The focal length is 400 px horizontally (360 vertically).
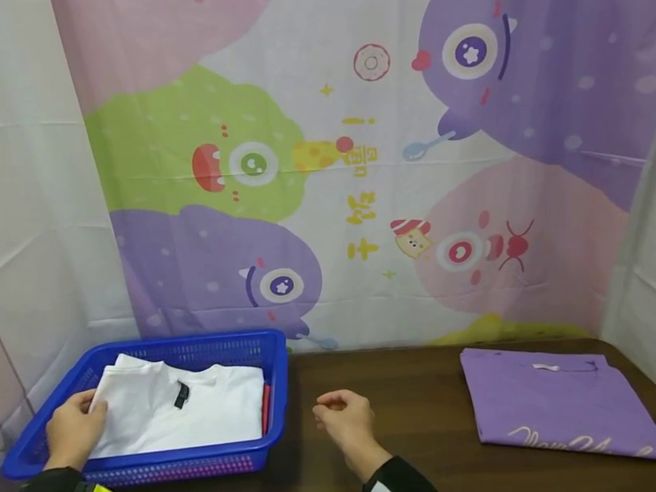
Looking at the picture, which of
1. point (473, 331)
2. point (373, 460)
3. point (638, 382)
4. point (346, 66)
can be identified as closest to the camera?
point (373, 460)

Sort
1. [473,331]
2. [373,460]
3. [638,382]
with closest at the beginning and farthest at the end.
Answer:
[373,460] → [638,382] → [473,331]

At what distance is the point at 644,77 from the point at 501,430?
24.38 inches

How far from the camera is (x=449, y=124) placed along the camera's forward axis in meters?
0.65

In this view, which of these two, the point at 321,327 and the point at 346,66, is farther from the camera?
the point at 321,327

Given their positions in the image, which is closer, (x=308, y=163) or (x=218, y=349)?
(x=308, y=163)

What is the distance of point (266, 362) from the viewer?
28.91 inches

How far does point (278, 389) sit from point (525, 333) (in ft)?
1.82

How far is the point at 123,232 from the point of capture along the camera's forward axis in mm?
740

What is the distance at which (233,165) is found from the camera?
668 millimetres

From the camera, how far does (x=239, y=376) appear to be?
2.308 ft

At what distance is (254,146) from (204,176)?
0.10 metres

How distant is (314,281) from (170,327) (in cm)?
30.5

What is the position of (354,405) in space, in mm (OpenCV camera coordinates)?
(33, 218, 503)

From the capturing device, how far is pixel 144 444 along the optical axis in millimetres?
599

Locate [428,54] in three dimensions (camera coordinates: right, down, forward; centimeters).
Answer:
(15.4, -32.5, 60.5)

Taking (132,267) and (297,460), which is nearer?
(297,460)

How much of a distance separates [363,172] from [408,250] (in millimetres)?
187

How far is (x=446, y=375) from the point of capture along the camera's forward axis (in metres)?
0.76

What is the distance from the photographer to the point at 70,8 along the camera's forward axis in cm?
56.7

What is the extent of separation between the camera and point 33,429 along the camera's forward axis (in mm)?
564

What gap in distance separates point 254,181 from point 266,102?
5.65 inches

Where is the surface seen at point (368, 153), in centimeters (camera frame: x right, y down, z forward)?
(7.0, -17.5, 68.2)
